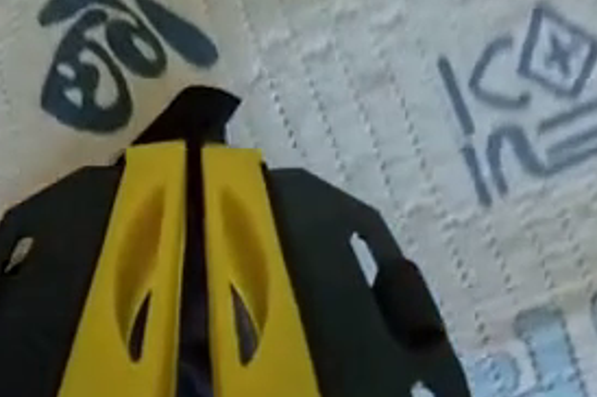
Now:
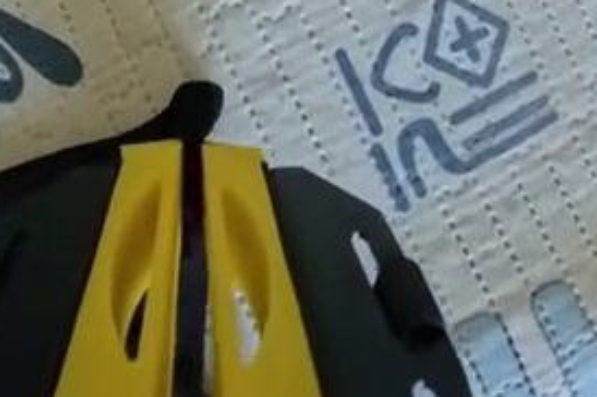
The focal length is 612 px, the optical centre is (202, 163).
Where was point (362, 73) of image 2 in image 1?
[461, 78]
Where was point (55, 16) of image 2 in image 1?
[198, 7]
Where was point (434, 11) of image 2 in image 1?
[531, 27]
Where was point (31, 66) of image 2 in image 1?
[174, 49]
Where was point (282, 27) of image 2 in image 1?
[392, 32]
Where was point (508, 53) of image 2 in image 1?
out of view
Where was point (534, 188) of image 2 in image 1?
out of view
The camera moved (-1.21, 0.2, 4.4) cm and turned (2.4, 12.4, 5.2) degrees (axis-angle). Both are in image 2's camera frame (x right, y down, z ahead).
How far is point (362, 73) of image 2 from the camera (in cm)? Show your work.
Same point in image 1: (461, 78)
Lens distortion: too large to triangulate
Estimated depth ≈ 26.7 cm
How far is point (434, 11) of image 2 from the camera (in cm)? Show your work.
Same point in image 1: (531, 27)
Lens distortion: too large to triangulate
Estimated depth ≈ 26.6 cm
